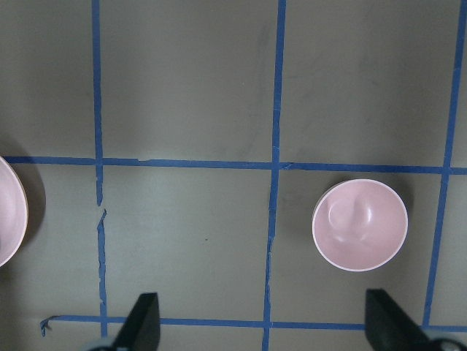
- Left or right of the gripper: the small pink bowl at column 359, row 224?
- Looks like right.
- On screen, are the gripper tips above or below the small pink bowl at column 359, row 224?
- The gripper tips appear below the small pink bowl at column 359, row 224 in the camera image.
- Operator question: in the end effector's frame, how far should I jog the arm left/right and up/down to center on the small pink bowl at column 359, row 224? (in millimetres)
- Shift 159 millimetres right and 42 millimetres down.
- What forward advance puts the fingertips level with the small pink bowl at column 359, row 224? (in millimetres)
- I'd say 313 millimetres.
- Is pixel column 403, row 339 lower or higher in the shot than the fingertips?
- Pixel column 403, row 339 is lower in the shot.
